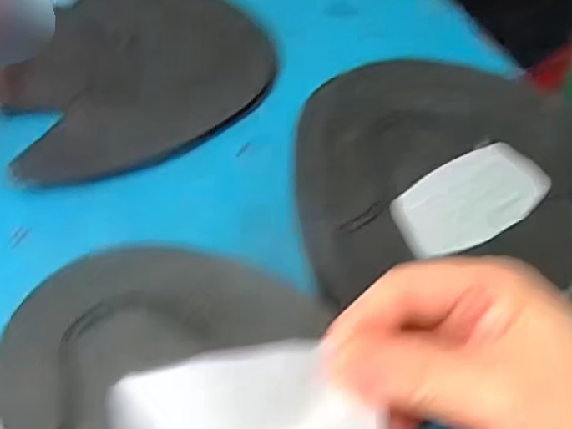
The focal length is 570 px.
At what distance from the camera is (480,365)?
0.182m

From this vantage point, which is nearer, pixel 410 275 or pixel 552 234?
pixel 410 275

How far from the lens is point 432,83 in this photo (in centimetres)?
39.2

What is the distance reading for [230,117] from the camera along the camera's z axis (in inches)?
15.17

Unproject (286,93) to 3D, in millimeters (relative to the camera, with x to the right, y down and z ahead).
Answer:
(1, -84, 395)

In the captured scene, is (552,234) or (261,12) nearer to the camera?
(552,234)

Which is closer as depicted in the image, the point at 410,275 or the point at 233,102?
the point at 410,275

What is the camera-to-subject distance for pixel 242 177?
365mm

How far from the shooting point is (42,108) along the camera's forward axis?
38.3cm

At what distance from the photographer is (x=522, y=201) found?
13.21 inches

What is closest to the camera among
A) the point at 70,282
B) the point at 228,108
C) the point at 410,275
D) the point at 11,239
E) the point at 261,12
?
the point at 410,275

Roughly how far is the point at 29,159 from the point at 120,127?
0.059 m

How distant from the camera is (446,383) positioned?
0.598 feet

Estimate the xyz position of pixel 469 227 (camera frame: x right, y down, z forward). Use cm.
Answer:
(10.6, 0.7, 32.6)

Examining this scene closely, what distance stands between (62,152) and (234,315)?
0.543ft

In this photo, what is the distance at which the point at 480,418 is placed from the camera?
0.182 m

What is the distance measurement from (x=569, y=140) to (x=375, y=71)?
0.444ft

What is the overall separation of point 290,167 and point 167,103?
0.309 ft

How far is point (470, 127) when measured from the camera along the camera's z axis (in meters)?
0.367

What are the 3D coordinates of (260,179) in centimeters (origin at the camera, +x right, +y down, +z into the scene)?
(-1.6, -2.3, 36.4)

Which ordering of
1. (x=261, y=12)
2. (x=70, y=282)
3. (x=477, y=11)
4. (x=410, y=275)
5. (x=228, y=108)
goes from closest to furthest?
1. (x=410, y=275)
2. (x=70, y=282)
3. (x=228, y=108)
4. (x=261, y=12)
5. (x=477, y=11)

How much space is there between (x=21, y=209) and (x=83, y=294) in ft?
0.286

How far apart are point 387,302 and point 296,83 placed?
236 millimetres
